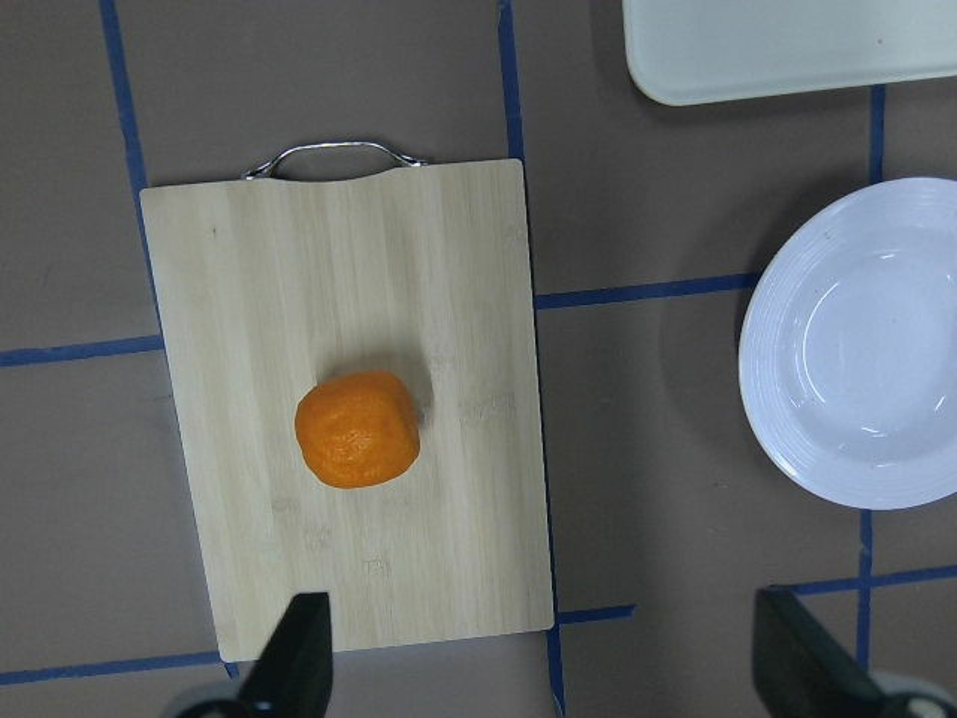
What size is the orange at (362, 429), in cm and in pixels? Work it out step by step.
Physical span ~ 7.0 cm
Opposite edges: (300, 445), (414, 416)
Apparent span = sqrt((414 - 300)**2 + (445 - 416)**2) = 118 px
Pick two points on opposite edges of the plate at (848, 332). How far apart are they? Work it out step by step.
Physical span ~ 20.7 cm
Opposite edges: (847, 196), (847, 504)
Apparent span = 504 - 196 = 308 px
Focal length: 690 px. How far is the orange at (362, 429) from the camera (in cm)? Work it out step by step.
Depth = focal length * physical span / apparent span = 690 * 7.0 / 118 = 40.9 cm
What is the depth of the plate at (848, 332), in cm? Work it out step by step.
Depth = focal length * physical span / apparent span = 690 * 20.7 / 308 = 46.4 cm
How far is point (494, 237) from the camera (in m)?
0.45
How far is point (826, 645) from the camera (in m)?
0.12
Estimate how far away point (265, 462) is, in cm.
47.5
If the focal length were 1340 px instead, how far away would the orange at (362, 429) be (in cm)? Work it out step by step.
Depth = focal length * physical span / apparent span = 1340 * 7.0 / 118 = 79.5 cm
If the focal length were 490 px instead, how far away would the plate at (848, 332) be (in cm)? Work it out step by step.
Depth = focal length * physical span / apparent span = 490 * 20.7 / 308 = 32.9 cm
